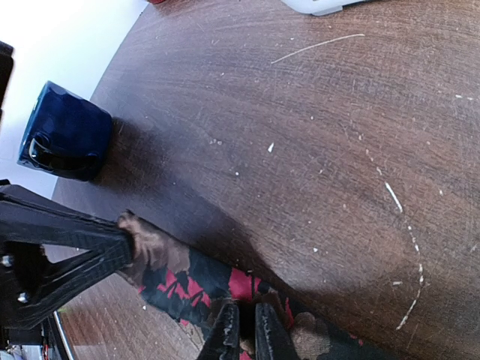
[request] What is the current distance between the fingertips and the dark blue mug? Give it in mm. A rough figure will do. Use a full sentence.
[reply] The gap from the gripper tips to the dark blue mug is around 209 mm.
